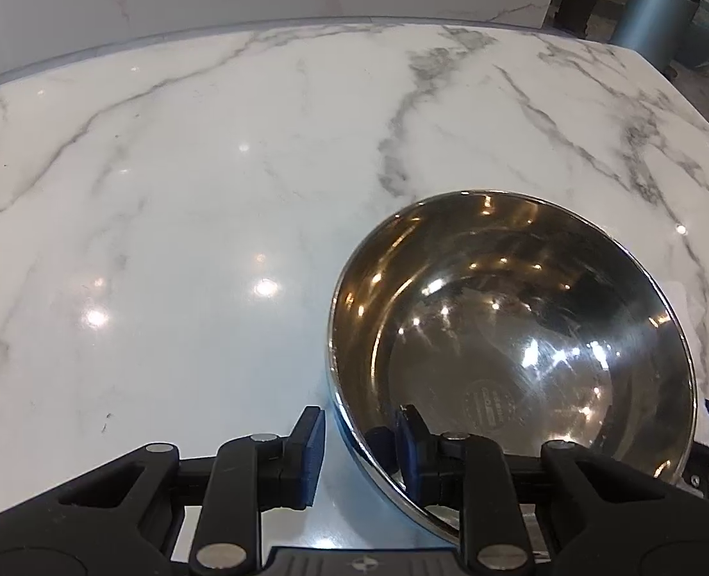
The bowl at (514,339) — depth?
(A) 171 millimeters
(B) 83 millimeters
(A) 171 millimeters

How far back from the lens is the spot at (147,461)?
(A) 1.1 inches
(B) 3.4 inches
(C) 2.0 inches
(B) 3.4 inches

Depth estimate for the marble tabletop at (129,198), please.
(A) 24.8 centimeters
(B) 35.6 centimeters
(A) 24.8 centimeters

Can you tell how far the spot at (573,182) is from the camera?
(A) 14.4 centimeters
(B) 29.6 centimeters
(B) 29.6 centimeters

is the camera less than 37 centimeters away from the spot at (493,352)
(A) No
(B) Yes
(B) Yes

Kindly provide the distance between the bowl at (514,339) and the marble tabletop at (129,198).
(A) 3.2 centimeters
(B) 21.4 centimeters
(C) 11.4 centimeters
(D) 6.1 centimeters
(B) 21.4 centimeters

